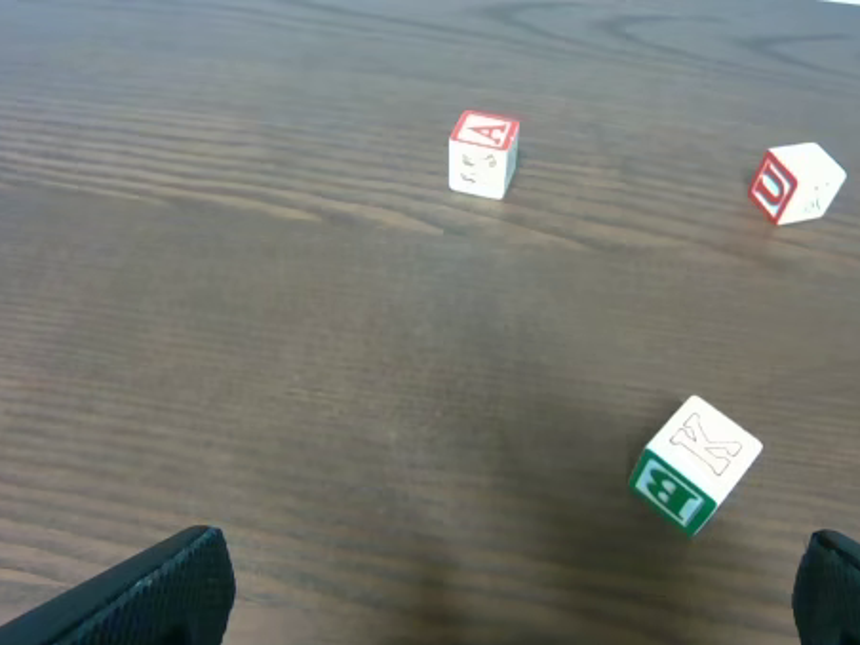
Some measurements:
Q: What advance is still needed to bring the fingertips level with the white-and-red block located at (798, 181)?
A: Roughly 10 in ahead of the tips.
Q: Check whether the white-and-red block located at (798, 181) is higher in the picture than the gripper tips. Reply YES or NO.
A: YES.
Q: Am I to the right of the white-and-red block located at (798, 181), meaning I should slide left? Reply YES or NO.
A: NO
